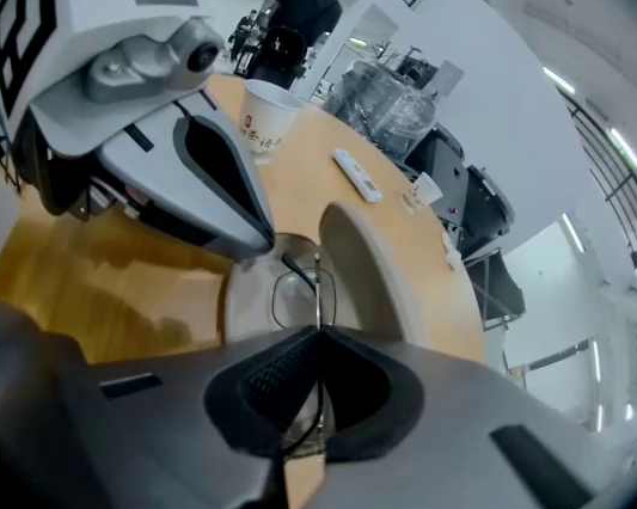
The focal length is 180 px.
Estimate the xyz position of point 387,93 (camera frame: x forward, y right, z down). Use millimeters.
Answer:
(767, 402, -917)

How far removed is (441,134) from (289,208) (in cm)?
174.7

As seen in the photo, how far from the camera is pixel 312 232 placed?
8.22 inches

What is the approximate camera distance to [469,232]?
106.5 centimetres

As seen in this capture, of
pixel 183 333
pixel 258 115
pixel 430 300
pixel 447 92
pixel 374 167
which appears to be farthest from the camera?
pixel 447 92

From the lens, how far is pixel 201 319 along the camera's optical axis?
0.378 ft

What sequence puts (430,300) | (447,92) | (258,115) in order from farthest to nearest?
(447,92)
(430,300)
(258,115)

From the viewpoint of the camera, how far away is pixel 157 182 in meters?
0.054

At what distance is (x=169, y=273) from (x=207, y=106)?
0.120 meters

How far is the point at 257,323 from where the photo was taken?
0.134 meters

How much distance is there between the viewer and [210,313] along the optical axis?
0.396 feet

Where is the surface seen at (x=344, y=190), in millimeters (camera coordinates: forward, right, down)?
(293, 45, -109)

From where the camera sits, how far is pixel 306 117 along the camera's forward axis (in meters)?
0.389

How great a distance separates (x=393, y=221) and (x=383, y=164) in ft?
0.914

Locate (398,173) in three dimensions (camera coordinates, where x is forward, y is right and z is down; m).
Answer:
(0.551, 0.276, -0.274)

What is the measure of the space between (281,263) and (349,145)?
0.426 m

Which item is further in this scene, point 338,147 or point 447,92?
point 447,92

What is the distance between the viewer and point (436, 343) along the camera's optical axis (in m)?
0.241

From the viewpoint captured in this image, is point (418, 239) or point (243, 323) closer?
point (243, 323)

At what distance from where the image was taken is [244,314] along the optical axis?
13.0 centimetres

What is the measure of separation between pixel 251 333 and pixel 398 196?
17.48 inches

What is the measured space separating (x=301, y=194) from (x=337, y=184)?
0.296 feet
